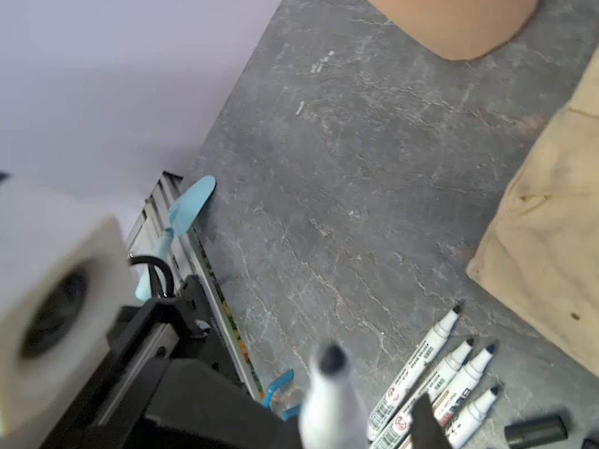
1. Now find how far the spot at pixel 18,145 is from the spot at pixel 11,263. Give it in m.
Measured in 3D, the distance from the spot at pixel 11,263 to the spot at pixel 18,145 is 0.616 m.
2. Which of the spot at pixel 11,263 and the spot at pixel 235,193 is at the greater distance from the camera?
Comparing the spot at pixel 235,193 and the spot at pixel 11,263, the more distant object is the spot at pixel 235,193.
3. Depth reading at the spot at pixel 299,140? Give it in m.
From the viewpoint of this photo, the spot at pixel 299,140 is 0.447 m away.
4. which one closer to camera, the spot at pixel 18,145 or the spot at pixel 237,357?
Of the spot at pixel 18,145 and the spot at pixel 237,357, the camera is closer to the spot at pixel 237,357.
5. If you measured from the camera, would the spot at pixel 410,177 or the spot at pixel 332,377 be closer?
In the comparison between the spot at pixel 410,177 and the spot at pixel 332,377, the closer to the camera is the spot at pixel 332,377.
